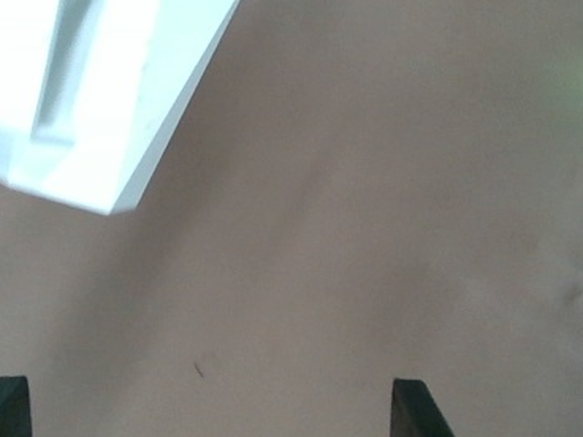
**So how far away from us is the spot at pixel (156, 190) in this picture in inches?**
24.8 inches

**From the spot at pixel (259, 186), how far is the spot at pixel (572, 255) in inches?**
15.4 inches

**Going by depth from the camera, is the spot at pixel (10, 209) the nearer one relative to the spot at pixel (572, 255)?**
yes

